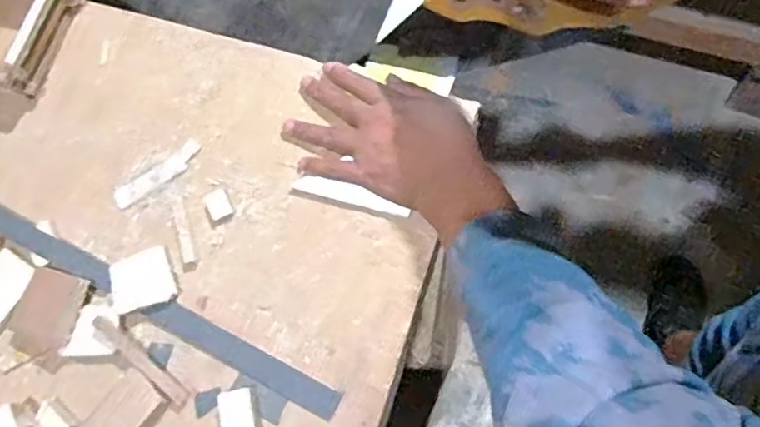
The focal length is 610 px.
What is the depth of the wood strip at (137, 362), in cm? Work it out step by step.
Endpoints: (98, 316), (185, 403)
Physical size ≈ 9.3 cm
Size in the image = √((185 - 98)² + (403 - 316)²) = 123 px
Distance from the camera = focal length · physical size / size in the image = 610 · 9.3 / 123 = 46.1 cm
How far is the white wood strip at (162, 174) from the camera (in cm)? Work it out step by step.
Endpoints: (115, 203), (201, 146)
Physical size ≈ 8.8 cm
Size in the image = √((201 - 115)² + (203 - 146)²) = 103 px
Distance from the camera = focal length · physical size / size in the image = 610 · 8.8 / 103 = 52.1 cm
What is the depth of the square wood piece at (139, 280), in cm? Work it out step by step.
Endpoints: (110, 294), (174, 274)
Physical size ≈ 5.3 cm
Size in the image = √((174 - 110)² + (294 - 274)²) = 67 px
Distance from the camera = focal length · physical size / size in the image = 610 · 5.3 / 67 = 48.3 cm
